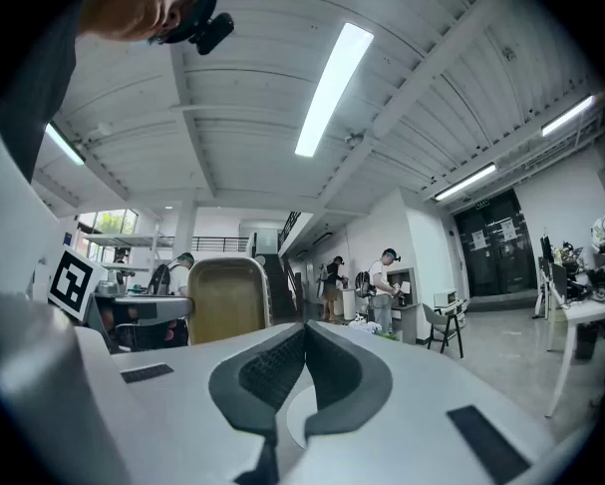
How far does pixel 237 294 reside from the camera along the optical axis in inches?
8.71

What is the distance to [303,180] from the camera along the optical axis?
270.5cm

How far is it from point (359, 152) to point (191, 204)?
300.6 centimetres

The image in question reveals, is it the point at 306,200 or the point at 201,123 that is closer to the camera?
the point at 201,123

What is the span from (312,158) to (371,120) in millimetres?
999

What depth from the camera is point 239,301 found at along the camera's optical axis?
0.719ft

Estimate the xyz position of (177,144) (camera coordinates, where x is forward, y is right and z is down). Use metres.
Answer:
(1.574, -1.749, -1.407)

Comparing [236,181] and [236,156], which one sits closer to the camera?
[236,156]

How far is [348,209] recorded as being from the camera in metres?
3.506

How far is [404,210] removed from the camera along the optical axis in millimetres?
2632

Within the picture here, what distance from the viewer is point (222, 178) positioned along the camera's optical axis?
7.997 feet

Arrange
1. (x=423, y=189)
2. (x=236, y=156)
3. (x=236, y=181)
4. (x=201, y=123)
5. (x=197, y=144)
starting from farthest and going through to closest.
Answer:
(x=423, y=189)
(x=236, y=181)
(x=236, y=156)
(x=197, y=144)
(x=201, y=123)

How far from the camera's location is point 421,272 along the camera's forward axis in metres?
2.249

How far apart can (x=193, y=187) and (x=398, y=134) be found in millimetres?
3603

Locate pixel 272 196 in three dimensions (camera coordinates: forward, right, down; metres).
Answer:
(2.997, -0.607, -0.947)

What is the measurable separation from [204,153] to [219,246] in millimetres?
5850

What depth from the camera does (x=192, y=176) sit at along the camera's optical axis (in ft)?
7.363

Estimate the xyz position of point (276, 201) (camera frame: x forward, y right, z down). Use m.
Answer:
(2.998, -0.523, -0.840)

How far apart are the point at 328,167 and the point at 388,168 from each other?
1.089 meters

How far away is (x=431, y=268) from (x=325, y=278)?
2.539 metres

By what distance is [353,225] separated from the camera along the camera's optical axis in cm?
425.0

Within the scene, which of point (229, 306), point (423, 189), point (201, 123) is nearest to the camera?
point (229, 306)

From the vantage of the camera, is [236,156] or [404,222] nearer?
[236,156]
